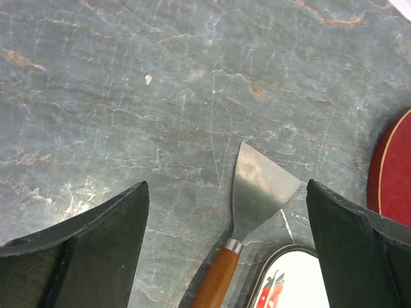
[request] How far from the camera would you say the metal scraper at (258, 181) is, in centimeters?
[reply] 31.2
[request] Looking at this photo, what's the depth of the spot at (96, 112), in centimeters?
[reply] 28.0
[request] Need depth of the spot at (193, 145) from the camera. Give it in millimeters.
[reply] 300
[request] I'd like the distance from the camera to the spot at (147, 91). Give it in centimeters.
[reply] 29.5
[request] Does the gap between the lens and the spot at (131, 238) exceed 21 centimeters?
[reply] nope
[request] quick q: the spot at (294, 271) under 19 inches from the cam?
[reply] yep
